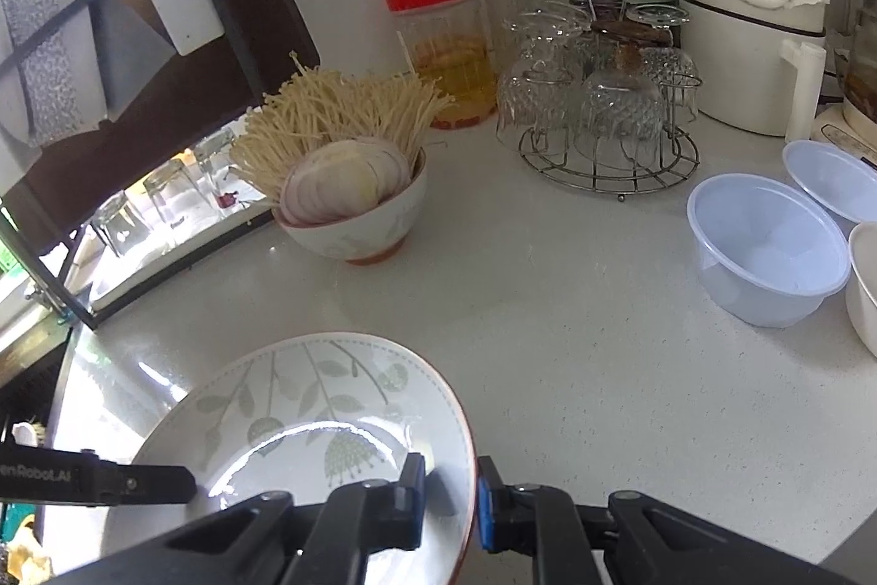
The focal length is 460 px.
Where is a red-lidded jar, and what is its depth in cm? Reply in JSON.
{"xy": [436, 11], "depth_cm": 35.6}
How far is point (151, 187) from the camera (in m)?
0.39
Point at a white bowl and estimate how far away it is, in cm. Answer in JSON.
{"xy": [370, 237], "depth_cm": 29.3}
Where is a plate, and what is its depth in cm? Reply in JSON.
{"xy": [309, 416], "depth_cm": 20.3}
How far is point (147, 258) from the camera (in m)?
0.43
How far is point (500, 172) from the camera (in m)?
0.38
